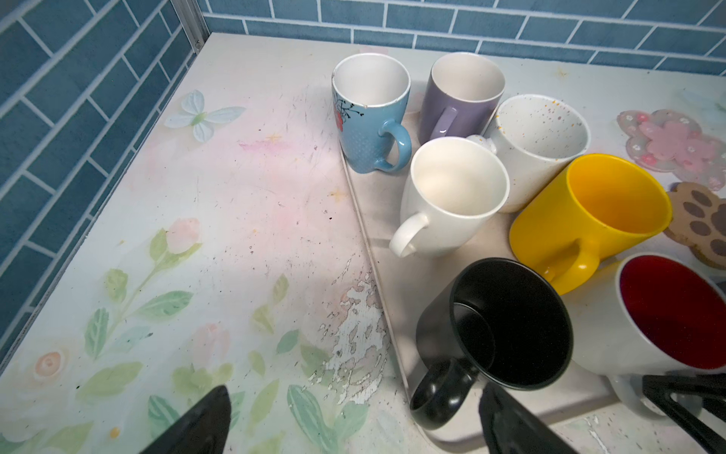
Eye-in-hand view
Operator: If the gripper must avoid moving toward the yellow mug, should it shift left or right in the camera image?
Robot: left
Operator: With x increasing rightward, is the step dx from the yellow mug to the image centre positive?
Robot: no
